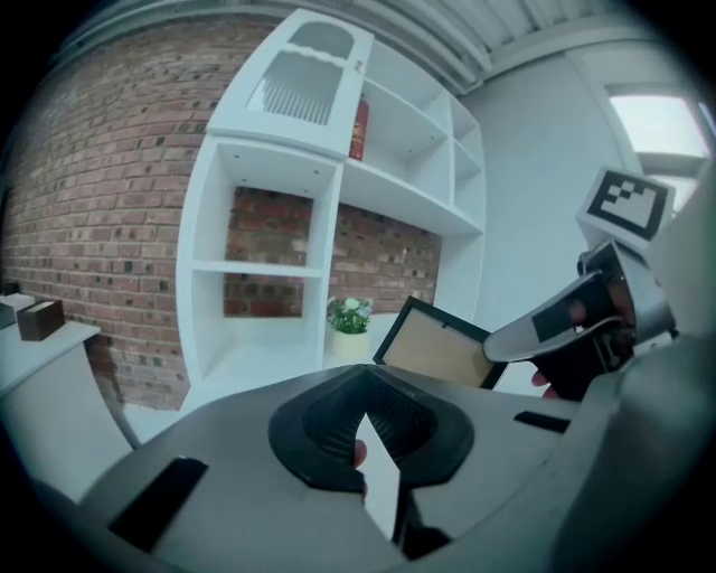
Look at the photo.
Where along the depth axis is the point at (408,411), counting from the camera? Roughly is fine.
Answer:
3 in
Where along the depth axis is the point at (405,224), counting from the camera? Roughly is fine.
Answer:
32 in
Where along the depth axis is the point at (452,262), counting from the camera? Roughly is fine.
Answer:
32 in
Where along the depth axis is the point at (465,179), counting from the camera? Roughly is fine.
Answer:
27 in
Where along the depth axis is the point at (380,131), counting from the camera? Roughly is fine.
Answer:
20 in
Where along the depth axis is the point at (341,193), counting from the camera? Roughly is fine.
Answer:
20 in
